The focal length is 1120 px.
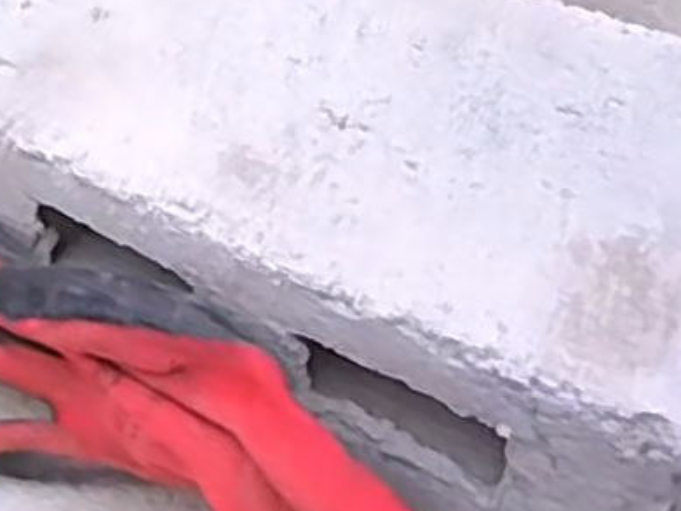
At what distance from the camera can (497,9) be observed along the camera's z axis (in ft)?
1.513

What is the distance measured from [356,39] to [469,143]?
7.6cm

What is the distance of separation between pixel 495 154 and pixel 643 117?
63mm

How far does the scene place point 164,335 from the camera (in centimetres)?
36.5

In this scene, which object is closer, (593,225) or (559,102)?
(593,225)

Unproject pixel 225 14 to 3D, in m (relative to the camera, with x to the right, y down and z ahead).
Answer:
(-0.047, -0.098, 0.451)

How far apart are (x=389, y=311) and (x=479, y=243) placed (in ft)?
0.140

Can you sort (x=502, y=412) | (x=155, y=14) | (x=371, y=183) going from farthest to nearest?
(x=155, y=14) → (x=371, y=183) → (x=502, y=412)

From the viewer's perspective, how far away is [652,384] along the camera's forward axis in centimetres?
32.4

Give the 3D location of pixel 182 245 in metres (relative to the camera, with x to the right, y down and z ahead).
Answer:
(-0.053, -0.004, 0.372)

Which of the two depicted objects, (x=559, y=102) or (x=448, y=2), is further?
(x=448, y=2)

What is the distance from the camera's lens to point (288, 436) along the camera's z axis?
1.188 ft

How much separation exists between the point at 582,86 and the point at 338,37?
0.098m

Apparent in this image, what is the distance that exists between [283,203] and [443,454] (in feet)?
0.328

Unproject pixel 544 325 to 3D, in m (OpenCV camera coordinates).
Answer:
(0.061, 0.021, 0.338)

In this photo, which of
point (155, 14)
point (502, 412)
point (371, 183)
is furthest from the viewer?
point (155, 14)

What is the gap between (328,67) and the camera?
0.429m

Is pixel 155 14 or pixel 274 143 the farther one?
pixel 155 14

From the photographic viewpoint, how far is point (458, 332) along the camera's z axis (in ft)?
1.102

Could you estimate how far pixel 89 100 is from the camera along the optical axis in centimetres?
40.6

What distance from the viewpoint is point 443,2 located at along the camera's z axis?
1.524 feet

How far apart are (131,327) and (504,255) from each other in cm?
12.3

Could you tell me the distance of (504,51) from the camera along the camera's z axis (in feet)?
1.446
